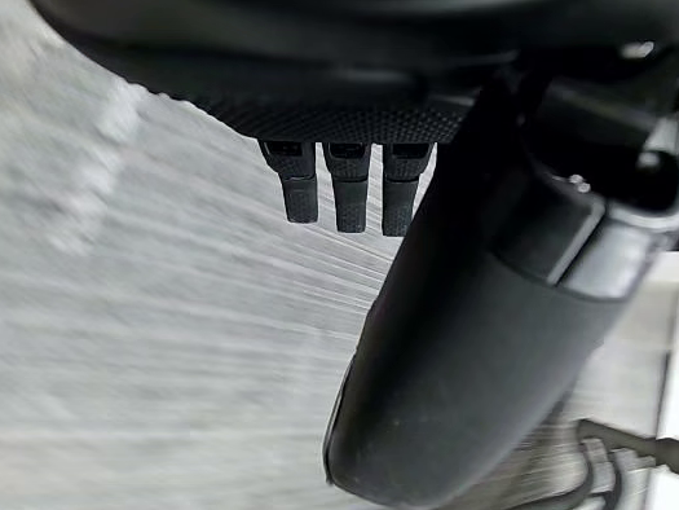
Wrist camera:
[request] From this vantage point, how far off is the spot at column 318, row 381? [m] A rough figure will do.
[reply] 0.79 m
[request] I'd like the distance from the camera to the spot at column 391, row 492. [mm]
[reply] 70 mm
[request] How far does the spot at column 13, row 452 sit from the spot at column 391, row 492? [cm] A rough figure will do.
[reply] 63 cm
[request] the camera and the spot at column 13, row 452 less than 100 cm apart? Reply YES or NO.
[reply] YES
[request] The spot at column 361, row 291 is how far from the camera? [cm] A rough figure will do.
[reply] 85 cm
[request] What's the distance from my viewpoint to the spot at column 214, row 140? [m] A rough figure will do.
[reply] 0.64 m
